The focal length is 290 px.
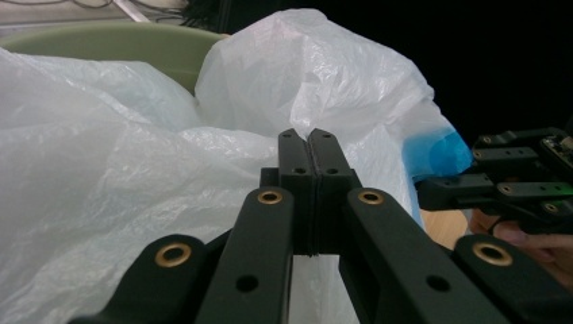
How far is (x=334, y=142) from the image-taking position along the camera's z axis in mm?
106

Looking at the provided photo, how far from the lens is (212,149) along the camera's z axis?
134mm

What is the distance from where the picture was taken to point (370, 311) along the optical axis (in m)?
0.064

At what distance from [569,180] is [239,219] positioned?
208 millimetres

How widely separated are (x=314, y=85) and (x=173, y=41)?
4.73 inches

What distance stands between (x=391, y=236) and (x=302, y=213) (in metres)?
0.032

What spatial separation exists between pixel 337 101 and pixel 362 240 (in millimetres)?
89

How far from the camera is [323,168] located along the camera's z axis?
8.8cm

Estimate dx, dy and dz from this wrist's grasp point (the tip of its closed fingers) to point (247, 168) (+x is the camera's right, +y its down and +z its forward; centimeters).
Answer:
(-2.2, 0.7, 2.4)

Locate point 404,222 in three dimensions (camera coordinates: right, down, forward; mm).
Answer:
(27, 14, 66)

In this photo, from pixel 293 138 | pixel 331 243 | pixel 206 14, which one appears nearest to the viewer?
pixel 331 243

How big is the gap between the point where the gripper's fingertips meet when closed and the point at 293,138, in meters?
0.007

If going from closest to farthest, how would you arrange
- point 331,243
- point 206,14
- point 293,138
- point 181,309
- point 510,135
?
point 181,309
point 331,243
point 293,138
point 510,135
point 206,14

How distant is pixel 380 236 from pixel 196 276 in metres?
0.038

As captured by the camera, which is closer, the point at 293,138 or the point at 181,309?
the point at 181,309

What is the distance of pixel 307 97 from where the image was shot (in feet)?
0.462

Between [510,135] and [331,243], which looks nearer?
[331,243]

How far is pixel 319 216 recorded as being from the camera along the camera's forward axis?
0.088m

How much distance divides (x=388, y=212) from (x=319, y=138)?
4.8cm

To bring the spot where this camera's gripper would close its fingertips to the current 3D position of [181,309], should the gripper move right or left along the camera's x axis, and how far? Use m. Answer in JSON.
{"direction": "left", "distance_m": 0.023}

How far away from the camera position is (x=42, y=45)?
15.0 cm

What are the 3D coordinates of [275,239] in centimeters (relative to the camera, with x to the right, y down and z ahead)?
(-0.2, 1.7, 6.3)

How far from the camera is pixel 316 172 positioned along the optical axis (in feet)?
0.292

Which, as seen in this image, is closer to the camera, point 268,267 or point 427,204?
point 268,267

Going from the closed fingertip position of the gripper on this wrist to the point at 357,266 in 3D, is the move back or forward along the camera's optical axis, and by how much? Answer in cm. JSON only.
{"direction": "back", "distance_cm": 3.4}

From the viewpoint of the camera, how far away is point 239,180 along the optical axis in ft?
0.428

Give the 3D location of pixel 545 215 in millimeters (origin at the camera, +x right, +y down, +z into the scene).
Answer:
(145, 30, 163)
